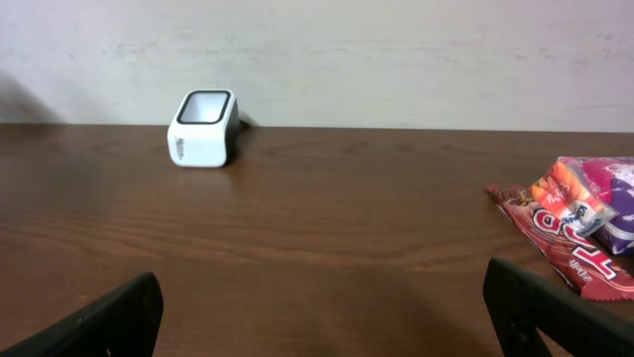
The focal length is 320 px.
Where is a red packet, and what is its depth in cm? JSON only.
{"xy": [592, 274], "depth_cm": 27.6}
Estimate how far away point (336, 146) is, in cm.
54.7
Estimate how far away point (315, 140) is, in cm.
56.7
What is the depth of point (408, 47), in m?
0.51
